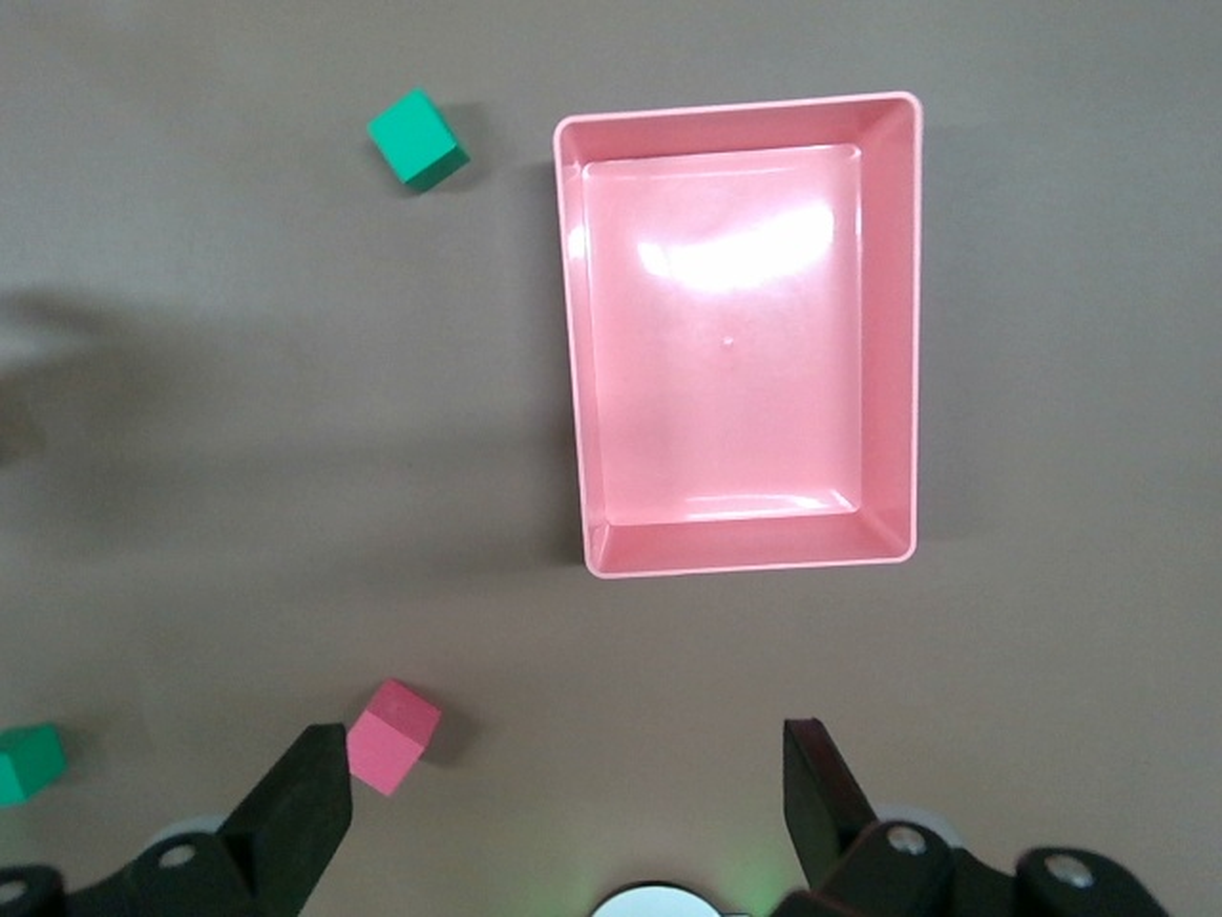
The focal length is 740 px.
The width across the green cube at (409, 132) works out to 5.2 centimetres.
The camera sees the pink bin at a depth of 58.8 centimetres.
